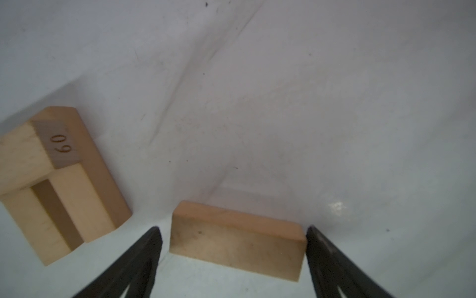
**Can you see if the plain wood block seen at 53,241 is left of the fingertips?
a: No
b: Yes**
b

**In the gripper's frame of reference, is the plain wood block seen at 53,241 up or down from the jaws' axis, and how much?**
10 millimetres down.

